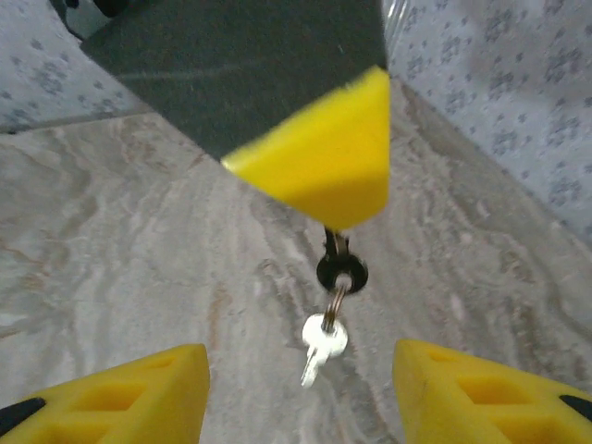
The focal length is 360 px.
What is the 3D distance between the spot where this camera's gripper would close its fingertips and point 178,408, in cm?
3.2

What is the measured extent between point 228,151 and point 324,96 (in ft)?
0.067

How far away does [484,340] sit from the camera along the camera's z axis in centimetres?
38.4

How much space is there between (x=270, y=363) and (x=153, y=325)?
11.7 centimetres

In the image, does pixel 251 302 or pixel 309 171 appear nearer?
pixel 309 171

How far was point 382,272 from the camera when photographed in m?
0.420

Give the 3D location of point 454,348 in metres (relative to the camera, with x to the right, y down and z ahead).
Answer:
(0.164, 0.131, 0.373)

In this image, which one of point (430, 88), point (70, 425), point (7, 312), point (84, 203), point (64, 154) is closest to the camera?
point (70, 425)

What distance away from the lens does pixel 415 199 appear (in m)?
0.508

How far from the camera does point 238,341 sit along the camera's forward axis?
343 millimetres

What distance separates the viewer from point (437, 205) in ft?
1.661

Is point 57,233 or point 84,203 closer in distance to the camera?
point 57,233

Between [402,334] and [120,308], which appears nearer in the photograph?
[120,308]

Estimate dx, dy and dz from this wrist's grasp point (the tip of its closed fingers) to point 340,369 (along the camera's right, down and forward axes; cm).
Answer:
(4.0, 10.4, 24.8)

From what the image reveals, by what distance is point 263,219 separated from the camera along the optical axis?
441 mm

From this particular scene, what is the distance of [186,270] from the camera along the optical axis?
38.2cm

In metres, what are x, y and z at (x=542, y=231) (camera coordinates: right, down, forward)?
(0.348, 0.013, 0.508)

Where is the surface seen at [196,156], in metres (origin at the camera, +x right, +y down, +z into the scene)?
(-0.137, -0.090, 0.492)

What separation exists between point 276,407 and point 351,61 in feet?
1.030

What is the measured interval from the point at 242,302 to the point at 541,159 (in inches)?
19.08

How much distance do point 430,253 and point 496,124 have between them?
28.6 centimetres

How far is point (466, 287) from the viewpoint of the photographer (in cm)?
42.5

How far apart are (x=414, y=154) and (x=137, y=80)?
55.9 centimetres

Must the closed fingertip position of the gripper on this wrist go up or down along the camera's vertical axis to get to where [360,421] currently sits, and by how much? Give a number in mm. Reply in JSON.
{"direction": "down", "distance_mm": 139}

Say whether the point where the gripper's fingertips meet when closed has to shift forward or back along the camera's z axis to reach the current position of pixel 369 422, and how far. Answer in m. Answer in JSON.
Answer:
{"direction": "forward", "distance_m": 0.223}

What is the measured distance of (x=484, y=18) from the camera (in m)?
0.557

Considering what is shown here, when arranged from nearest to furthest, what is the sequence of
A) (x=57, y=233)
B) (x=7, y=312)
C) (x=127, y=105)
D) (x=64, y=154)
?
(x=7, y=312) → (x=57, y=233) → (x=64, y=154) → (x=127, y=105)
